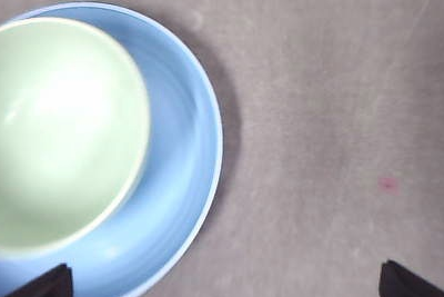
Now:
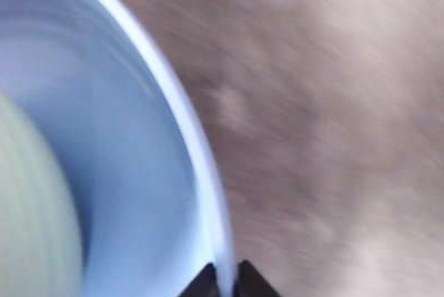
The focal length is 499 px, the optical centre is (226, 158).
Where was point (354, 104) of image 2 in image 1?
[229, 69]
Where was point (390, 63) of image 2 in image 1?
[243, 52]
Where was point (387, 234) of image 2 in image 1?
[248, 123]
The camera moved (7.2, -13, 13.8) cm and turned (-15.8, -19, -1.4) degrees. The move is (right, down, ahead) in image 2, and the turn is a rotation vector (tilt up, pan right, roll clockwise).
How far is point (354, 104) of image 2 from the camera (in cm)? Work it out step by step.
In image 1: (229, 69)
Lens distortion: small
With the camera's turn undone = (229, 69) rotated by (15.8, 19, 1.4) degrees = (416, -95)
Shift in y = -95 - 104 = -199 px
Pixels from centre = -95 - 158 = -253 px
Depth = (focal length * move down - pixels from centre * move ahead) / shift = (499 * (-13) - (-253) * 13.8) / (-199) = (-6487 - (-3491.4)) / (-199) = -2995.6 / (-199) = 15.1 cm
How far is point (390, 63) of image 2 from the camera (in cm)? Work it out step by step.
In image 1: (243, 52)
Lens distortion: small
With the camera's turn undone = (243, 52) rotated by (15.8, 19, 1.4) degrees = (435, -118)
Shift in y = -118 - 63 = -181 px
Pixels from centre = -118 - 158 = -276 px
Depth = (focal length * move down - pixels from centre * move ahead) / shift = (499 * (-13) - (-276) * 13.8) / (-181) = (-6487 - (-3808.8)) / (-181) = -2678.2 / (-181) = 14.8 cm
